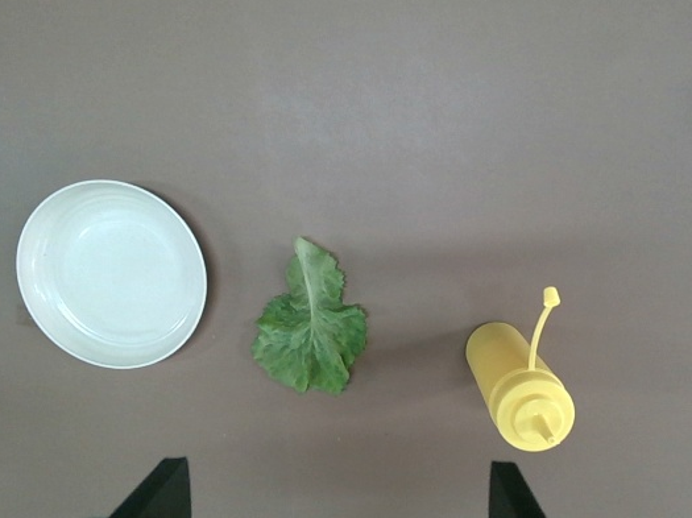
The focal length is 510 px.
Were the wrist camera rolled upside down about its lens axis, would the yellow squeeze bottle located at (529,403) show up to the right or left of the green lettuce leaf located at (313,335)?
Left
Sideways bump of the yellow squeeze bottle located at (529,403) with the gripper: trailing edge is right or left, camera view?
Left
